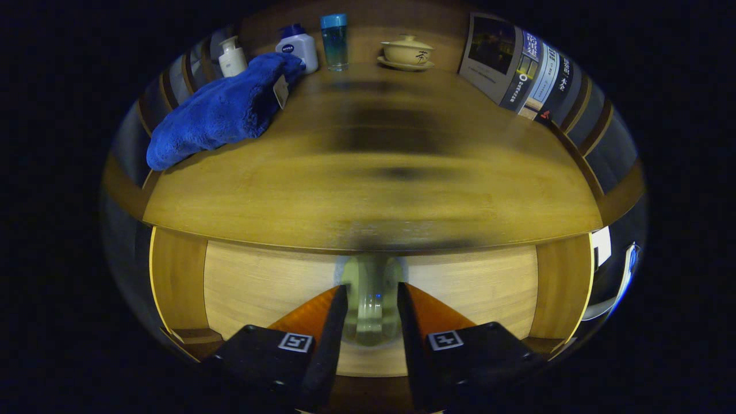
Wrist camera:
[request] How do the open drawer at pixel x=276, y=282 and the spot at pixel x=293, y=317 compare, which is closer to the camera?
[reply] The spot at pixel x=293, y=317
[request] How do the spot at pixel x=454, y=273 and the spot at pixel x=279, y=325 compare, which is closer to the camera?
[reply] The spot at pixel x=279, y=325
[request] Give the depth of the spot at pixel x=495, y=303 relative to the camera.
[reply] About 5.8 inches
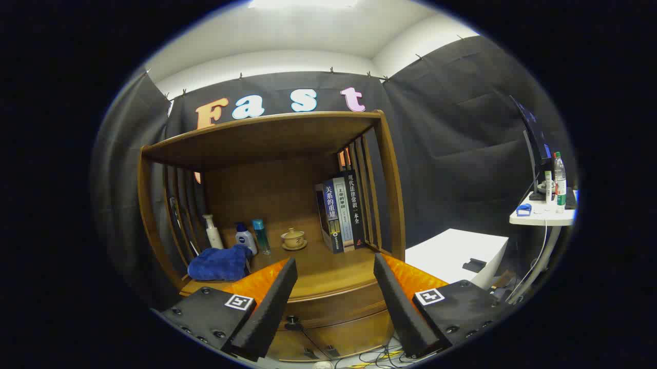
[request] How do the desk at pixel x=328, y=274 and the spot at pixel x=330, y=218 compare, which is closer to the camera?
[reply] The desk at pixel x=328, y=274
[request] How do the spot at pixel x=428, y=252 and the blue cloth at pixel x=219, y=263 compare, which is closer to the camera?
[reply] The blue cloth at pixel x=219, y=263
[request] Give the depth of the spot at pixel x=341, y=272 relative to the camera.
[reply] About 14.7 inches
